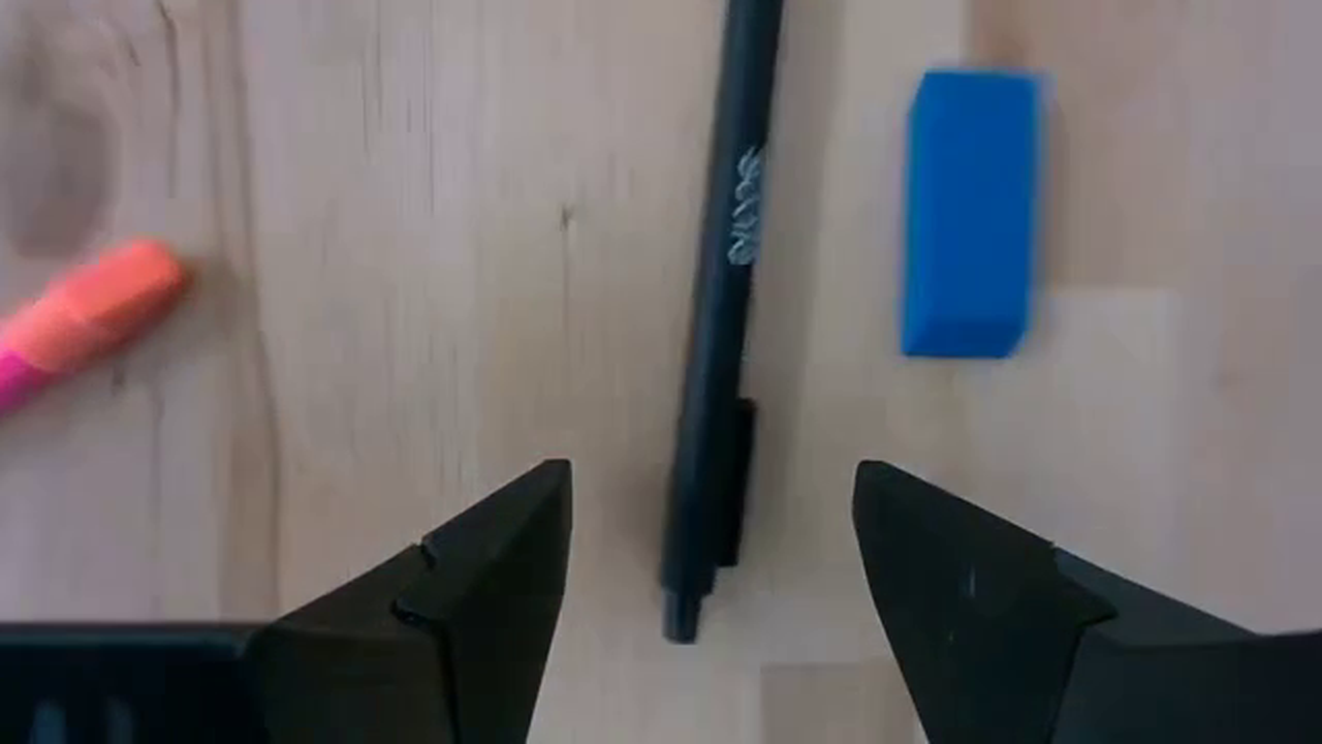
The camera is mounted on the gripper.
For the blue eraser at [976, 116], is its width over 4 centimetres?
No
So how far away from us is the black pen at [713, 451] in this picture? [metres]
About 0.115 metres from the camera.
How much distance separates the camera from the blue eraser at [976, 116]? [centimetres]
It's 12.0 centimetres away.
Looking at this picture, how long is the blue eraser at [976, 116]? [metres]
0.051 metres.
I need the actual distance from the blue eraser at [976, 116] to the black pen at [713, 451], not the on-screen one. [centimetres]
It comes to 7.7 centimetres.
